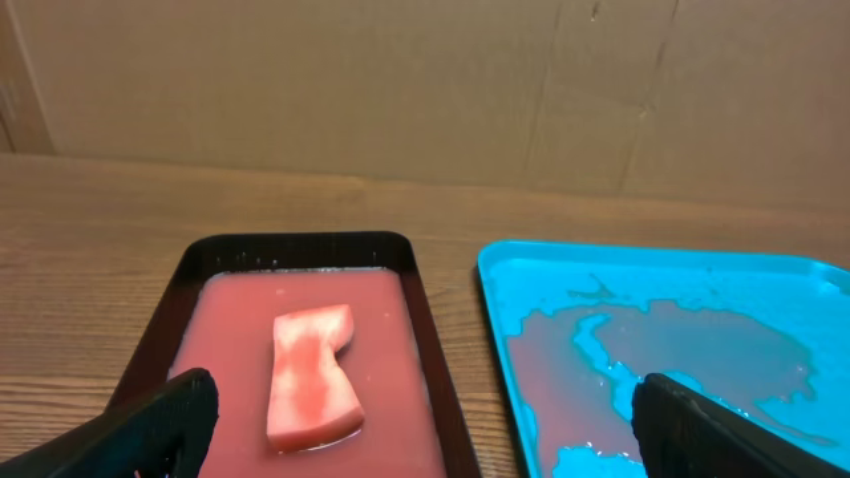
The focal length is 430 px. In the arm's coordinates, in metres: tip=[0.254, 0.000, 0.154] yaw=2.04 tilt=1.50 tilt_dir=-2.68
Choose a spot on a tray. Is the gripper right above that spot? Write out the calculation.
Tray: at (721, 319)
Spot straight below the gripper: below the image
Gap right in the image ≈ 0.286 m
Gap up in the image ≈ 0.237 m
Image right, in the arm's axes = (cos(yaw), sin(yaw)) = (cos(2.04), sin(2.04)) = (-0.452, 0.892)
Image up, in the arm's axes = (-sin(yaw), cos(yaw)) = (-0.892, -0.452)
Move = gap right × image right + gap up × image up = 0.286 × (-0.452, 0.892) + 0.237 × (-0.892, -0.452) = (-0.341, 0.148) m
Target = tip + move = (0.254, 0.000) + (-0.341, 0.148) = (-0.087, 0.148) m
Distance to move = √((-0.341)² + 0.148²) = 0.372 m
Lined up (within 0.02 m)? 0.372 ≥ 0.02, so no
